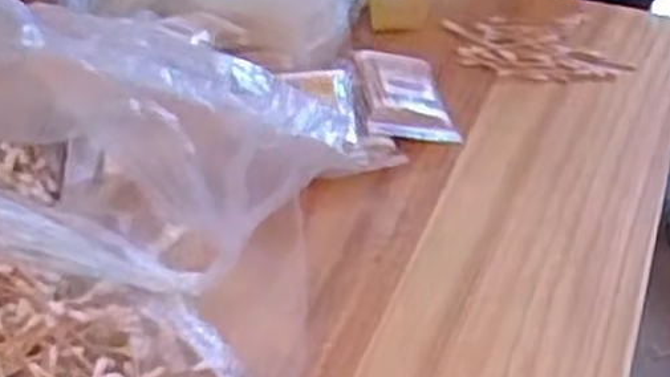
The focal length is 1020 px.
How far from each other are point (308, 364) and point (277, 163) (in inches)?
5.03

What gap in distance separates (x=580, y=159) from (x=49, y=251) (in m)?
0.346

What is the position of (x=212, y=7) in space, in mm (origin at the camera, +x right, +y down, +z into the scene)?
(-85, -128, 733)

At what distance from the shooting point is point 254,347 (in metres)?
0.583

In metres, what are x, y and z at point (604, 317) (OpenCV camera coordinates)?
(0.159, 0.076, 0.589)

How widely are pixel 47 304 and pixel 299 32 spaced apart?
292mm

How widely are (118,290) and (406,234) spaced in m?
0.177

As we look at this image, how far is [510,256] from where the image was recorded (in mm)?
624

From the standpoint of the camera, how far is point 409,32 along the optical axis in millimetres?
782

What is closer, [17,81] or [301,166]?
[301,166]

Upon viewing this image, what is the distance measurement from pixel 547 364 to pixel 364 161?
0.596 ft

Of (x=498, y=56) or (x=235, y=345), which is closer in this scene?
(x=235, y=345)

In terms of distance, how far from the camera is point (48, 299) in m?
0.549

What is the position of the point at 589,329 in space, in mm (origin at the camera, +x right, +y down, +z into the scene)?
(148, 82, 582)

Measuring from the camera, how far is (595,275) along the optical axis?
2.010 feet

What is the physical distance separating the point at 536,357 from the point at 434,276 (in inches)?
3.15

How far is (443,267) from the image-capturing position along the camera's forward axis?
618 mm

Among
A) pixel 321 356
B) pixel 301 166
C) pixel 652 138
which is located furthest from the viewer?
pixel 652 138

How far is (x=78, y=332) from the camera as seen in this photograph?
556 mm

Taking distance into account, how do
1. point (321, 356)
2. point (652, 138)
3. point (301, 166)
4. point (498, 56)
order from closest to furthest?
point (301, 166), point (321, 356), point (652, 138), point (498, 56)

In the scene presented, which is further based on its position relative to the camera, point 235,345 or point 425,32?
point 425,32

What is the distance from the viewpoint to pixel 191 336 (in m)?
0.573

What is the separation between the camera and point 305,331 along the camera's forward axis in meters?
0.578
